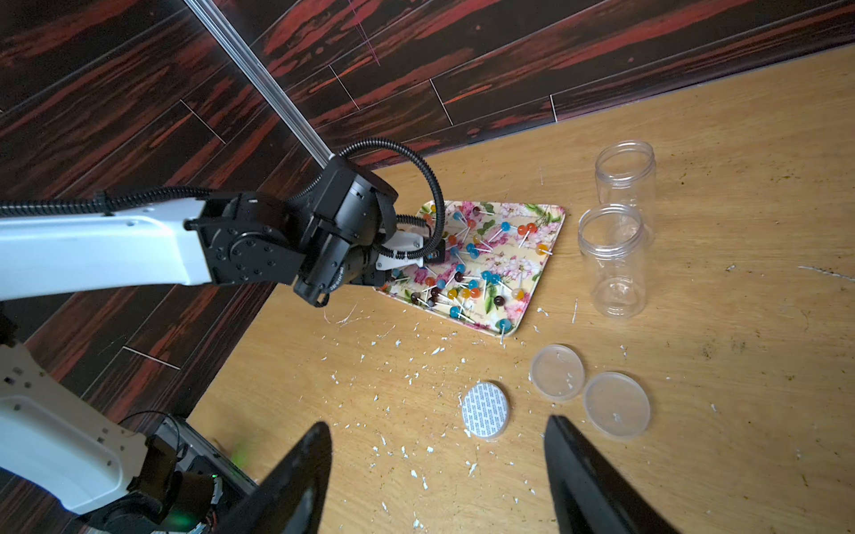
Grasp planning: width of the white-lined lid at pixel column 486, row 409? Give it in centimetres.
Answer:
5.3 cm
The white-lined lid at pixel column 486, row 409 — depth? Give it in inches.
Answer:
13.1 in
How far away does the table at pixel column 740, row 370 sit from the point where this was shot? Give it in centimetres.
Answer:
25.9 cm
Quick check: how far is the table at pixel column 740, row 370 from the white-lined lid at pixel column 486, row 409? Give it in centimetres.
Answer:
23.0 cm
